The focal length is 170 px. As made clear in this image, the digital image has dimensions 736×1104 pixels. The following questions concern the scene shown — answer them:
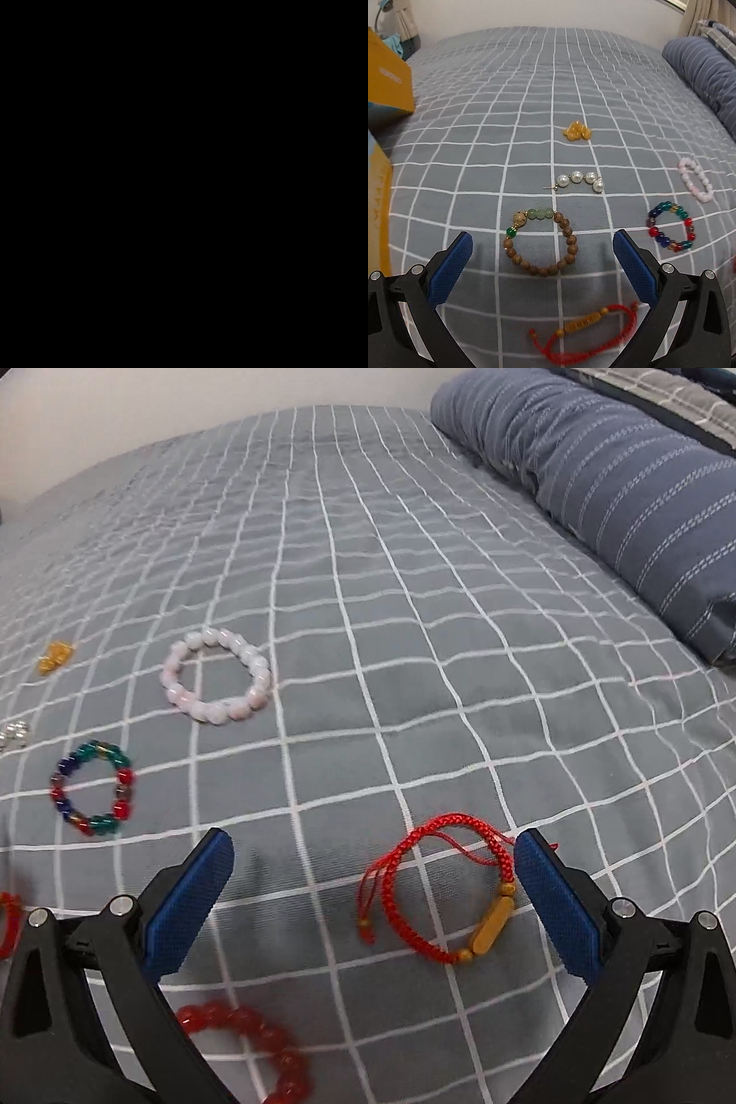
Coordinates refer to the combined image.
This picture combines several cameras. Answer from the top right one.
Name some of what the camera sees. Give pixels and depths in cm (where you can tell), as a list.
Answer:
- pearl earring [580, 179]: 17.4 cm
- red cord bracelet [586, 331]
- pink bracelet [696, 179]
- multicolour bracelet [670, 229]
- wooden bead bracelet [540, 242]

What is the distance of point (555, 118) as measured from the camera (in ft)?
0.801

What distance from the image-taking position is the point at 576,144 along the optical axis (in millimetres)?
212

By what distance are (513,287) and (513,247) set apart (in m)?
0.035

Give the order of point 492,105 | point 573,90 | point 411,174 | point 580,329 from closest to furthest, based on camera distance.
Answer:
1. point 580,329
2. point 411,174
3. point 492,105
4. point 573,90

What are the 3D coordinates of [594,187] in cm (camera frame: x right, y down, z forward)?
(4.2, 0.4, 16.9)

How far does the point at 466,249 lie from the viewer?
0.096m

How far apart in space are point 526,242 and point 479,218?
0.048m

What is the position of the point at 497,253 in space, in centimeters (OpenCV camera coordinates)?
(-4.4, 5.8, 13.1)

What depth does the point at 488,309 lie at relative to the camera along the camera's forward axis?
0.346ft

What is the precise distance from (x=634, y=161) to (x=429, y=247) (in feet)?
0.808

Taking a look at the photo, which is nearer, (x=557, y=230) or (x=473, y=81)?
(x=557, y=230)

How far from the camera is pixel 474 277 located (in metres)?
0.118

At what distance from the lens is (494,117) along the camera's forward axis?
238 millimetres

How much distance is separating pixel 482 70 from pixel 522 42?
1.110 ft

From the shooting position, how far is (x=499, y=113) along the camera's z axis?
0.805ft

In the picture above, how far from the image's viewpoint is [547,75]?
14.18 inches

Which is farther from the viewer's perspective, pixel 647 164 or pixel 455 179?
pixel 647 164
